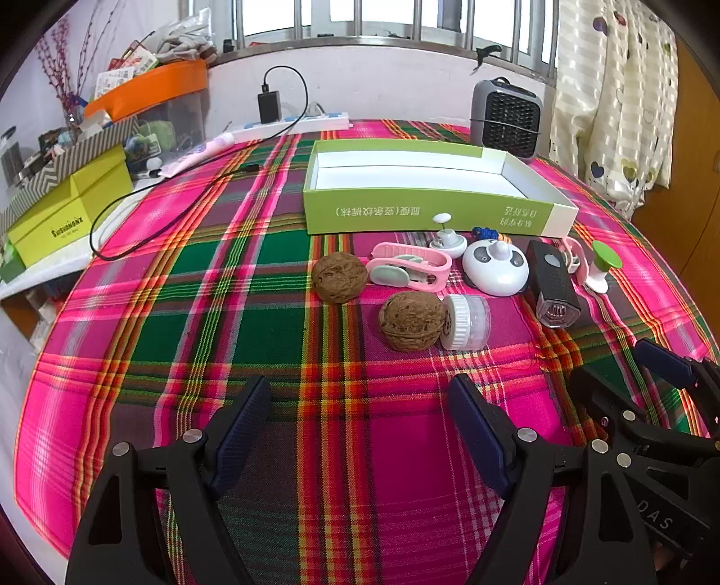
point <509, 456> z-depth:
6 centimetres
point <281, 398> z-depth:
12 centimetres
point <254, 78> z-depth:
45 centimetres
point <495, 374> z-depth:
12 centimetres
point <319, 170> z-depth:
28 centimetres
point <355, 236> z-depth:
19 centimetres
